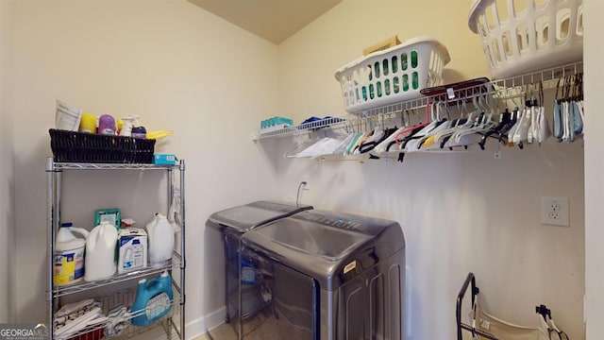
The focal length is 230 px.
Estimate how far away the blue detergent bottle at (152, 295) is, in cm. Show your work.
Edge pixels: (166, 271), (133, 324)
Physical size ≈ 38.2 cm
Size in the image = √((166 − 133)² + (324 − 271)²) = 62 px
Depth = focal length × physical size / size in the image = 230 × 38.2 / 62 = 141.7 cm
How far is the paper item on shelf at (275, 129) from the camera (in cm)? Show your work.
Edge pixels: (259, 132), (291, 125)
Physical size ≈ 27.3 cm
Size in the image = √((291 − 259)² + (132 − 125)²) = 33 px
Depth = focal length × physical size / size in the image = 230 × 27.3 / 33 = 190.3 cm
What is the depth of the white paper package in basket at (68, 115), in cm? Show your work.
Edge pixels: (59, 100), (59, 129)
Physical size ≈ 14.5 cm
Size in the image = 129 − 100 = 29 px
Depth = focal length × physical size / size in the image = 230 × 14.5 / 29 = 115.0 cm
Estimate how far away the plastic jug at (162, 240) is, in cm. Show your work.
Edge pixels: (157, 212), (162, 266)
Physical size ≈ 32.4 cm
Size in the image = √((162 − 157)² + (266 − 212)²) = 54 px
Depth = focal length × physical size / size in the image = 230 × 32.4 / 54 = 138.0 cm
